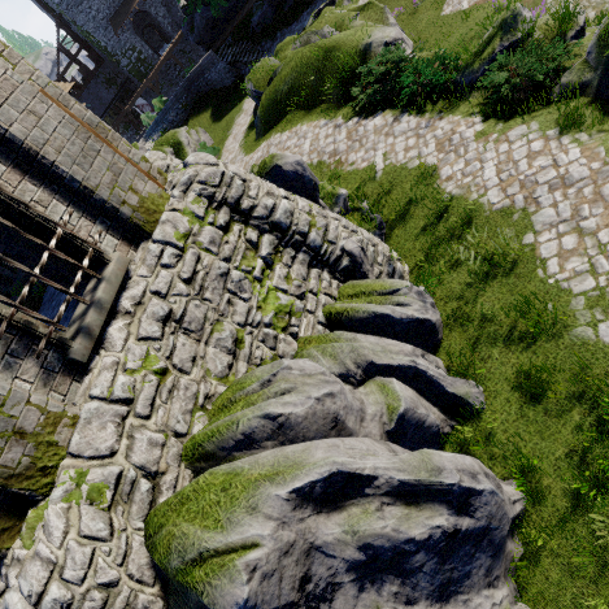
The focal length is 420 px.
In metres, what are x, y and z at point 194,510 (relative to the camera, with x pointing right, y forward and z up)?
(-1.10, 3.93, -2.06)

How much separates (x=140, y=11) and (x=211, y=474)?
5879 cm

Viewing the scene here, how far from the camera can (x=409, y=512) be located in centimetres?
444

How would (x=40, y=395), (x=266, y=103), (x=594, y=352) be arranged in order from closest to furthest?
(x=40, y=395) → (x=594, y=352) → (x=266, y=103)

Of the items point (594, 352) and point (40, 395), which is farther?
point (594, 352)

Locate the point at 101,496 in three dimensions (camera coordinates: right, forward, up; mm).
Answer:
(-2145, 4187, -2043)

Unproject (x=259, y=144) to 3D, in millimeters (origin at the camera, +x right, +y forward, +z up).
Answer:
(-2061, 19633, 7104)

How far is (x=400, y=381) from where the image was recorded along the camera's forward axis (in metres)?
6.94

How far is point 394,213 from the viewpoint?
1109cm

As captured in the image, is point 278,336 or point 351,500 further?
point 278,336

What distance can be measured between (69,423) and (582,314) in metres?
7.57

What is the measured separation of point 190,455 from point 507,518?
3954 mm

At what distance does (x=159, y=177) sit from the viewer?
23.8 feet

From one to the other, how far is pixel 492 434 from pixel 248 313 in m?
4.41

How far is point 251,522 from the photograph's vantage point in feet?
12.4

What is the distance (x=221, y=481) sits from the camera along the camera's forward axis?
13.7 ft

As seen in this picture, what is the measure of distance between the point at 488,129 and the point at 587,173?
3.29m

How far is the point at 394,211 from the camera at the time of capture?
11376mm

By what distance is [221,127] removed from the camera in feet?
97.1

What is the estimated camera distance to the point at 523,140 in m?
9.58

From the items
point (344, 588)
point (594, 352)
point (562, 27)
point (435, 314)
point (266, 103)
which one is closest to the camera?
point (344, 588)

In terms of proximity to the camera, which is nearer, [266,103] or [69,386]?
[69,386]

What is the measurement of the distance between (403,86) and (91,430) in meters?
13.3
